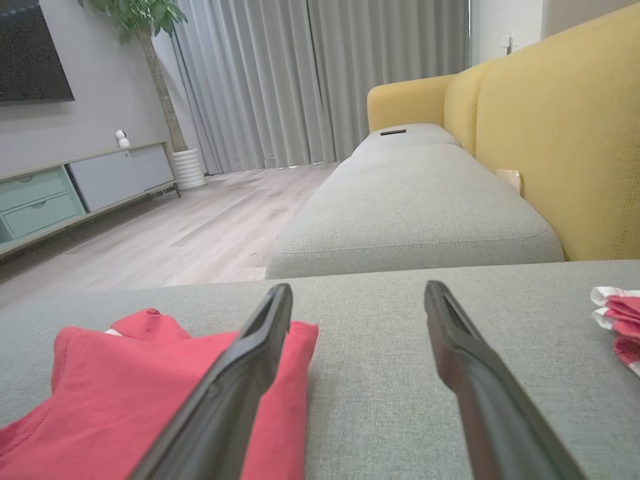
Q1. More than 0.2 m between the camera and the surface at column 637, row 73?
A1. yes

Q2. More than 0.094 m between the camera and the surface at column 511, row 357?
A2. yes

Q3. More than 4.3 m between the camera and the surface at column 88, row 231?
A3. no

